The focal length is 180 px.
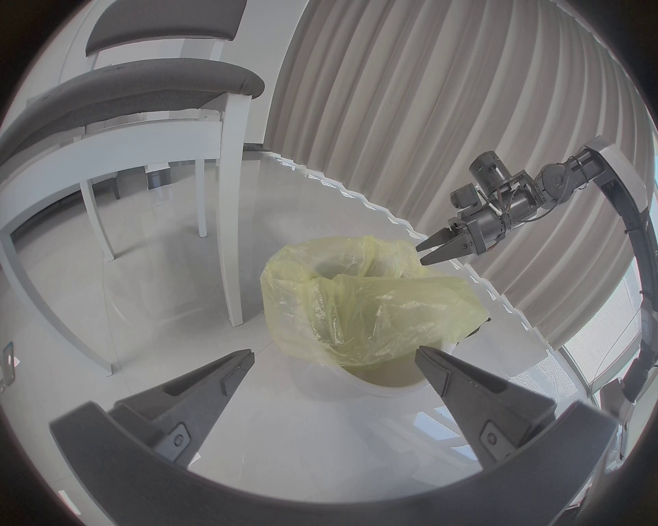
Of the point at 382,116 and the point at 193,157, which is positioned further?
the point at 382,116

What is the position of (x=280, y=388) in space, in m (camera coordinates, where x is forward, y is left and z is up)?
(0.306, 0.100, -0.253)

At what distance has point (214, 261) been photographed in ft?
1.590

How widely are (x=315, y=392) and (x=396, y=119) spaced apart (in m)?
1.542

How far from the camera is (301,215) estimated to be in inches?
34.24

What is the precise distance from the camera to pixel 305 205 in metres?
0.975

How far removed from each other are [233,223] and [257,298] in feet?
0.931

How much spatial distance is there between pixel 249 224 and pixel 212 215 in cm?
17.0

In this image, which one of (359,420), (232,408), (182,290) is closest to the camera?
(232,408)

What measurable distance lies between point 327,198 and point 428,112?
0.938 meters

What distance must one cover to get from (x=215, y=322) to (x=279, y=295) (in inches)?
12.27

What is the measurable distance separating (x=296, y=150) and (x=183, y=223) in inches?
54.45

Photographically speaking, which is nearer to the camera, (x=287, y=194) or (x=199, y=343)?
(x=199, y=343)

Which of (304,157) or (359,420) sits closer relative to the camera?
(359,420)

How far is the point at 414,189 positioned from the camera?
3.650 ft

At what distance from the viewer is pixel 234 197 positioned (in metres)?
0.194

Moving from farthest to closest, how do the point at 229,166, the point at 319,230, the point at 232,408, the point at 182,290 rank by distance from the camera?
the point at 319,230, the point at 182,290, the point at 232,408, the point at 229,166

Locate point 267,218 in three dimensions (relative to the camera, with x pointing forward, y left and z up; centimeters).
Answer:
(75.7, 27.7, 20.1)

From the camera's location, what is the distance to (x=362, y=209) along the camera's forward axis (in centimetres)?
125.0

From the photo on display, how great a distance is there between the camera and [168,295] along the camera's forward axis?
1.158ft

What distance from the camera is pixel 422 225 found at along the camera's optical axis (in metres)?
1.167

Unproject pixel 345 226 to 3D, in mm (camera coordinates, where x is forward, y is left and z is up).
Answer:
(925, -80, 192)

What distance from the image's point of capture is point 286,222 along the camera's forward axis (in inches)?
30.77
